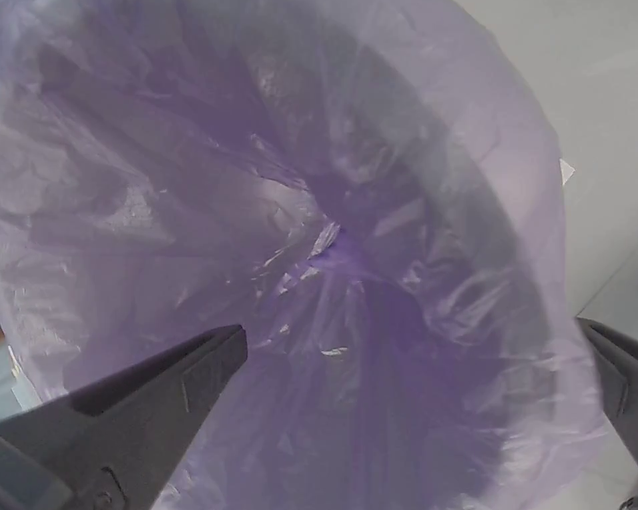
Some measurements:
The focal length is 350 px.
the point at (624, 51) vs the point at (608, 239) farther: The point at (608, 239).
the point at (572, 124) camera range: 22 cm.
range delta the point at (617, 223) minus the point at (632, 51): 6 cm.
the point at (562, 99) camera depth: 21 cm.
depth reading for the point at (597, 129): 21 cm.
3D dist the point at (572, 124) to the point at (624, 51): 8 cm.
